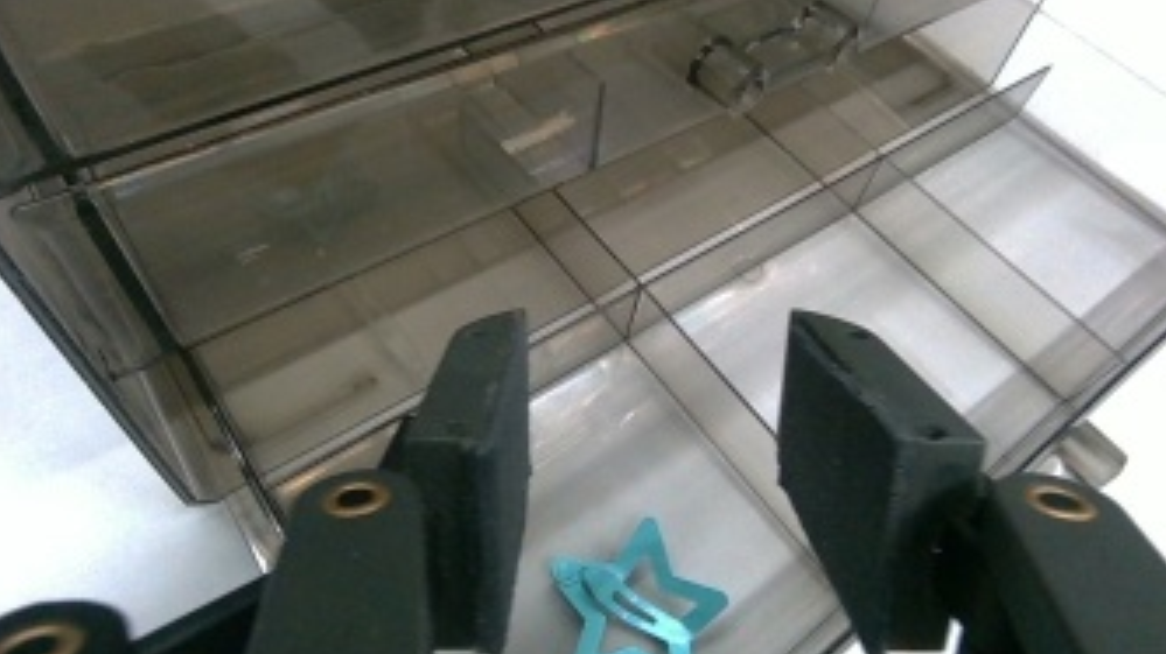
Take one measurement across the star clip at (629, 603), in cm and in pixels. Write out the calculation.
Physical span: about 2.6 cm
Edge pixels: (561, 592), (716, 617)
Span in the image = sqrt((716 - 561)^2 + (617 - 592)^2) = 157 px
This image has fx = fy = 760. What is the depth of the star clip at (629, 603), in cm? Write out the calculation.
Distance = focal length * physical span / span in the image = 760 * 2.6 / 157 = 12.6 cm
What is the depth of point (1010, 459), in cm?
14.7
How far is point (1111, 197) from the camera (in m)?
0.200
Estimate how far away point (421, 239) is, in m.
0.118
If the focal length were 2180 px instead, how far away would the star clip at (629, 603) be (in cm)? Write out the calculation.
Distance = focal length * physical span / span in the image = 2180 * 2.6 / 157 = 36.1 cm
